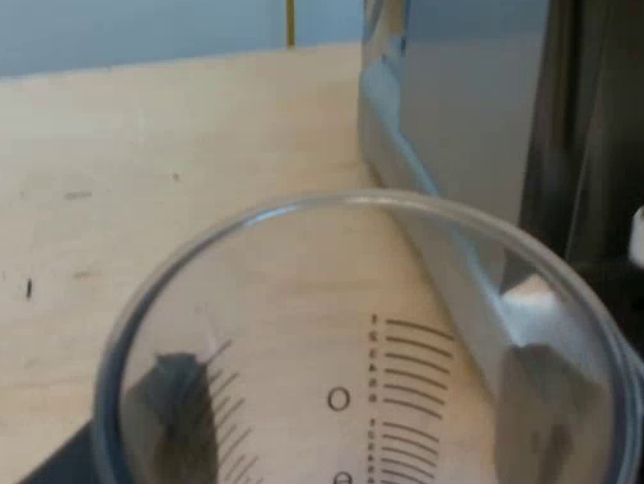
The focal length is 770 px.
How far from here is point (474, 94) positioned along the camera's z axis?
260 mm

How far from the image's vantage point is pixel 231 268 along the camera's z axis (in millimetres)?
106

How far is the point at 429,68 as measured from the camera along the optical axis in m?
0.297

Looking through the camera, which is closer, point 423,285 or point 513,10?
point 423,285

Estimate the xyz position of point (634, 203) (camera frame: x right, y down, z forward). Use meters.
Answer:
(0.097, -0.012, 0.240)

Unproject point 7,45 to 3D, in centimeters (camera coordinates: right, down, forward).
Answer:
(-34.8, -21.8, 86.2)

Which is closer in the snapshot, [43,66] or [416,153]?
[416,153]

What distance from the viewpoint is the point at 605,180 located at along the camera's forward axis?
9.22 inches

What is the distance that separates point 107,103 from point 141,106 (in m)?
0.021

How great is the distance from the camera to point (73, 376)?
0.297 m

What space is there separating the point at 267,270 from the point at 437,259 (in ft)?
0.079

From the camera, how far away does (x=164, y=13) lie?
893 millimetres

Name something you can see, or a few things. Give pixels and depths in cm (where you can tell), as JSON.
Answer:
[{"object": "clear measuring glass", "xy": [368, 359]}, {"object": "espresso machine", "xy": [457, 80], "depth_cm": 27.2}]

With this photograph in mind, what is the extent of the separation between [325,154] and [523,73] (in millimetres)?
200

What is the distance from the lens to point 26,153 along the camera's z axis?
42.0 cm

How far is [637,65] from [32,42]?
793 millimetres

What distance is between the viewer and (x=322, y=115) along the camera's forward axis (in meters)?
0.450
